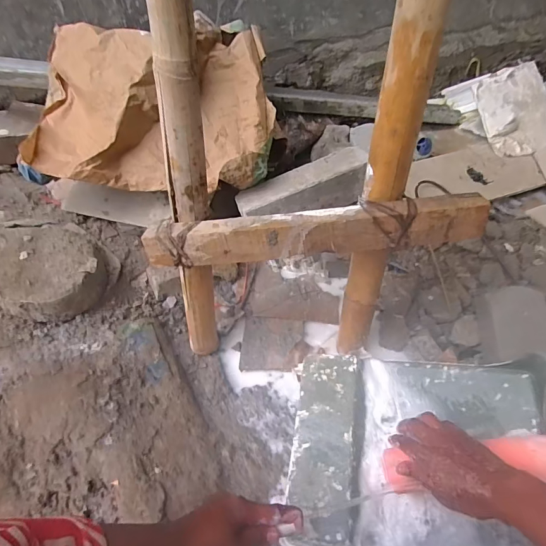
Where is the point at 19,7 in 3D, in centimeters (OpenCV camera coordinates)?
(-59.7, -62.5, 87.9)

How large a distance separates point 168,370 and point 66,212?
1.759 feet

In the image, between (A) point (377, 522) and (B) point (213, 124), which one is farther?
(B) point (213, 124)

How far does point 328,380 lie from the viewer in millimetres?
603

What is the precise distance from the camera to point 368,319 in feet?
2.117

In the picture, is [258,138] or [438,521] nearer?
[438,521]

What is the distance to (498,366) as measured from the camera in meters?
0.570

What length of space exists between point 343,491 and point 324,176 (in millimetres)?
589

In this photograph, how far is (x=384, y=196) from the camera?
1.676ft

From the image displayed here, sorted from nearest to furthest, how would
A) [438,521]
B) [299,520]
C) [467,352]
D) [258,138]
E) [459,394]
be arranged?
1. [299,520]
2. [438,521]
3. [459,394]
4. [467,352]
5. [258,138]

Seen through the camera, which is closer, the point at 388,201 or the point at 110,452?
the point at 388,201

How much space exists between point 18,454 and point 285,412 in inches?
17.96

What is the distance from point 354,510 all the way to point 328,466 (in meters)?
0.062

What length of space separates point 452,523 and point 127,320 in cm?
65.0

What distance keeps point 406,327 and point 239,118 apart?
1.869 ft

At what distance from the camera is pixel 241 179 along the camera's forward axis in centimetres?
78.2

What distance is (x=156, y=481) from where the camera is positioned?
1.821 feet

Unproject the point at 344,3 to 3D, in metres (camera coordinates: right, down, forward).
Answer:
(0.182, -0.683, 0.946)

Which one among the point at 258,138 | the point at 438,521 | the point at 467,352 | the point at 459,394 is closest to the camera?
the point at 438,521

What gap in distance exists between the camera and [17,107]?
41.00 inches

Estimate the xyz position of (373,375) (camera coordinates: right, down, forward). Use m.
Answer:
(0.164, 0.166, 0.608)

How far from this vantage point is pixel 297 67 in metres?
1.053

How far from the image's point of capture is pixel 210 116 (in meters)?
0.829
